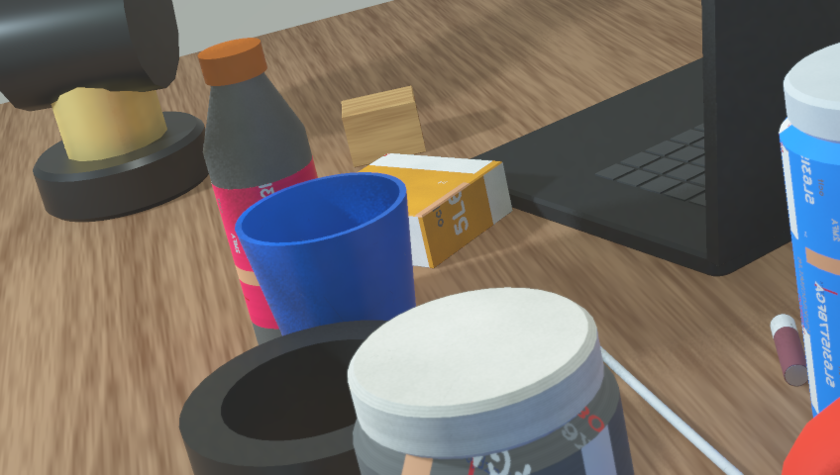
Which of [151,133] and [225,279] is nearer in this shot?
[225,279]

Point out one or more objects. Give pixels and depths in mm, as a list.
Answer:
- jar (488,390): 338 mm
- cup (335,263): 599 mm

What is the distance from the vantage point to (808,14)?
0.637 metres

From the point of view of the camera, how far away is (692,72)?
921 mm

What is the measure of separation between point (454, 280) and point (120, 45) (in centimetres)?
29.8

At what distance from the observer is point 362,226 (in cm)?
59.8

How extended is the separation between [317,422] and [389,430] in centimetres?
26.2

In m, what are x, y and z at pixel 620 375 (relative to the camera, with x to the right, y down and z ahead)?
(0.085, 0.059, 0.605)

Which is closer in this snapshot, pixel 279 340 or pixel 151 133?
pixel 279 340

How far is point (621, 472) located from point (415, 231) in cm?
39.7

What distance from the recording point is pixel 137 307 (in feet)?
2.592

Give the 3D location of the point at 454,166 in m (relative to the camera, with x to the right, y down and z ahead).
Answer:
(0.019, -0.040, 0.798)

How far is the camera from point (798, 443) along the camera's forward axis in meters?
0.424

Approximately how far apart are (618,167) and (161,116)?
1.107ft

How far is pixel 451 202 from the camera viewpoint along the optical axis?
0.758m

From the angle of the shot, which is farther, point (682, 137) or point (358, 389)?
point (682, 137)

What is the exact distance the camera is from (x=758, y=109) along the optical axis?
64.1 centimetres

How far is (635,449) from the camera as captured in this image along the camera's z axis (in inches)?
21.85
